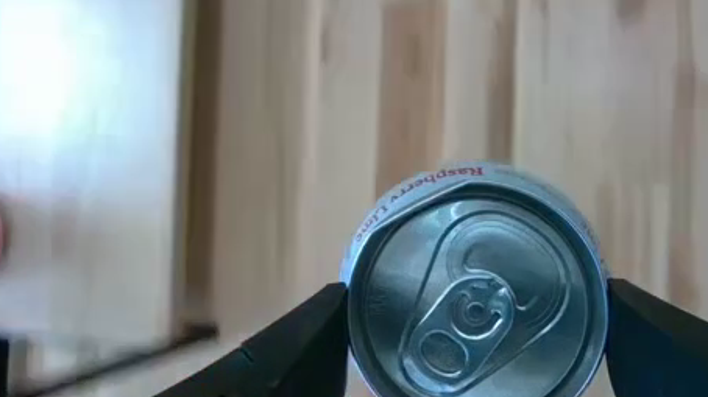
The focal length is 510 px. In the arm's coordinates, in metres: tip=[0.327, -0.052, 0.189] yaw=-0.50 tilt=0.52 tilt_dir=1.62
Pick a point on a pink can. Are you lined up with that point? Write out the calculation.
Pink can: at (476, 304)
Going straight down, the gripper lands at: (476, 307)
Gap right in the image ≈ 0.002 m
Gap up in the image ≈ 0.001 m
Image right, in the arm's axes = (cos(yaw), sin(yaw)) = (cos(-0.50), sin(-0.50)) = (0.878, -0.479)
Image up, in the arm's axes = (-sin(yaw), cos(yaw)) = (0.479, 0.878)
Move = gap right × image right + gap up × image up = 0.002 × (0.878, -0.479) + 0.001 × (0.479, 0.878) = (0.002, 0.000) m
Goal = tip + move = (0.327, -0.052) + (0.002, 0.000) = (0.329, -0.052) m
Distance to move = √(0.002² + 0.000²) = 0.002 m
Lined up (within 0.02 m)? 0.002 < 0.02, so yes
